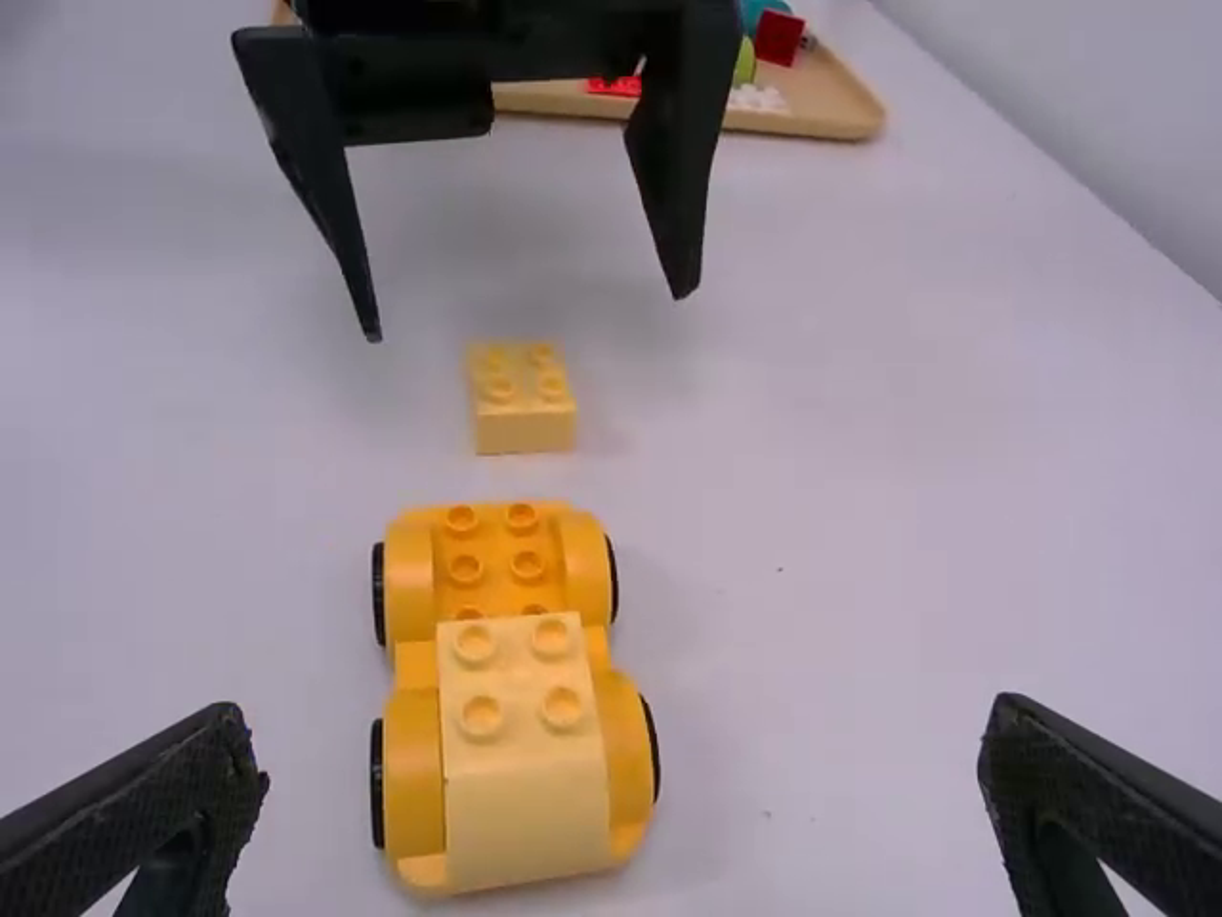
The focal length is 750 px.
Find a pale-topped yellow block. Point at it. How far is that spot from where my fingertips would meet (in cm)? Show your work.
Where the fingertips would meet: at (618, 742), depth ≈ 9.5 cm
Pale-topped yellow block: at (524, 409), depth ≈ 23.8 cm
Forward = object depth − fingertip depth = 23.8 − 9.5 = 14.3 cm
Right of the fingertips ≈ -2.9 cm
Down from the fingertips ≈ -5.3 cm
Distance = √(forward² + right² + down²) = √(14.3² + (-2.9)² + (-5.3)²) = 15.5 cm
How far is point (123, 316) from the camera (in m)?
0.268
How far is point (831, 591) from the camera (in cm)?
23.3
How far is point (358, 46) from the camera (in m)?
0.214
